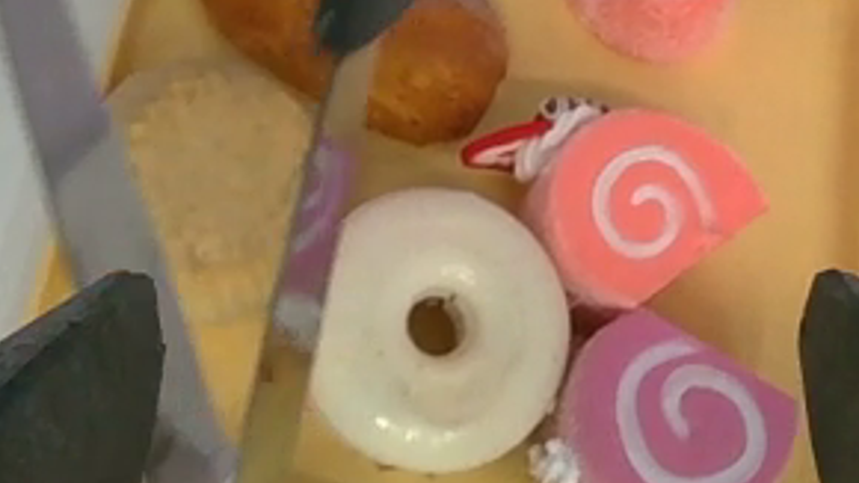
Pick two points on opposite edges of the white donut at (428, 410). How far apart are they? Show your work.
Real size ≈ 6.7 cm
Opposite edges: (417, 469), (475, 196)
Size in pixels = √((475 − 417)² + (469 − 196)²) = 279 px
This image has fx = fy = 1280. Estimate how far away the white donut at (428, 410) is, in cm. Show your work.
Distance = focal length × real size / size in pixels = 1280 × 6.7 / 279 = 30.7 cm
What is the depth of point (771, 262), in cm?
37.5
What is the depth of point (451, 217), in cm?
31.7
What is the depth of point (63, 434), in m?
0.112
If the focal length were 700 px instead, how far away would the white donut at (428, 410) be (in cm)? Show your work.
Distance = focal length × real size / size in pixels = 700 × 6.7 / 279 = 16.8 cm
